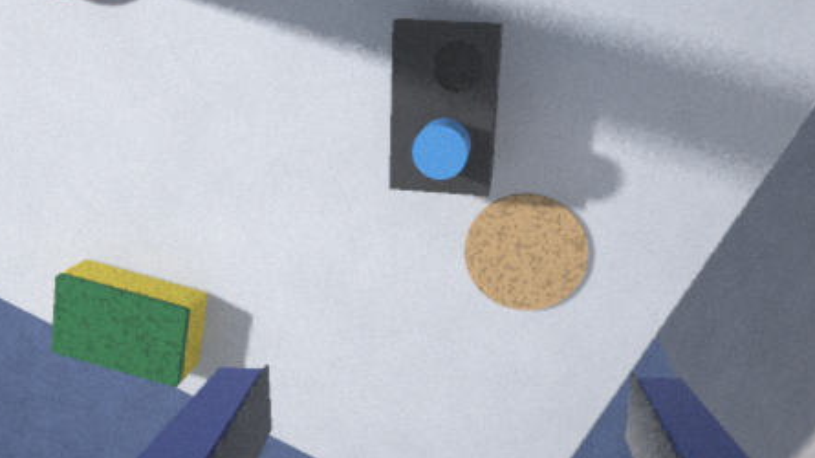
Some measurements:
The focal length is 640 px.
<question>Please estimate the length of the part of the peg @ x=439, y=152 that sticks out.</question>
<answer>1 inch</answer>
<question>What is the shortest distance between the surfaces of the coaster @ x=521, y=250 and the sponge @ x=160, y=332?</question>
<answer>8 inches</answer>
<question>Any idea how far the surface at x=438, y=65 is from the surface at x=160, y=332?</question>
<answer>11 inches</answer>
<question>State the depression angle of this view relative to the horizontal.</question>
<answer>69°</answer>
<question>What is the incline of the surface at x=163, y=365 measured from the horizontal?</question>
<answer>0°</answer>
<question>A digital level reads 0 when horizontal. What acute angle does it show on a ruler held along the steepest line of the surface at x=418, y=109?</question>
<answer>0°</answer>
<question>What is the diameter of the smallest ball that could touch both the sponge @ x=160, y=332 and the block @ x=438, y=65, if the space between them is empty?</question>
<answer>7 inches</answer>
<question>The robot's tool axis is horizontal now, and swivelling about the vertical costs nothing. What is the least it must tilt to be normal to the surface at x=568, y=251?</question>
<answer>90°</answer>
